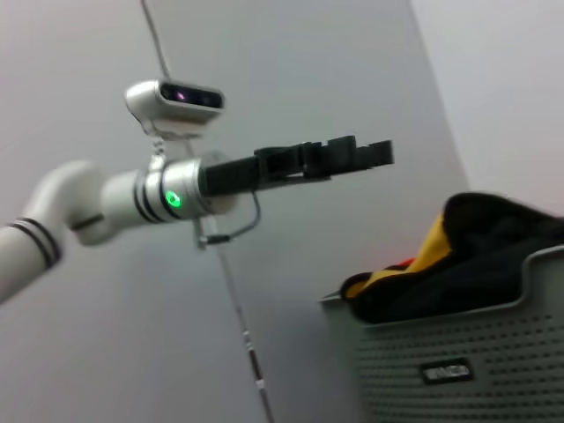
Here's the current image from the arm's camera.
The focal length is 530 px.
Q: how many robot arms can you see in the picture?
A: there's one robot arm.
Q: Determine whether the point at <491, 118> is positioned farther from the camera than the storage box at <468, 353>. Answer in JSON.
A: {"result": true}
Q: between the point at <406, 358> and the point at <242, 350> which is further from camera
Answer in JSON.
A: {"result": "point at <242, 350>"}
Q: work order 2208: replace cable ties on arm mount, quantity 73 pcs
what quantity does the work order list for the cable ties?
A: 73 pcs
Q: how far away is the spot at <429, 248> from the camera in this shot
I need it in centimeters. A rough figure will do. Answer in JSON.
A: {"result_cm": 54}
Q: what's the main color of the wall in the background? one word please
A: white
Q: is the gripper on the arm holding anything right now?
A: no, it doesn't look like it's holding anything.
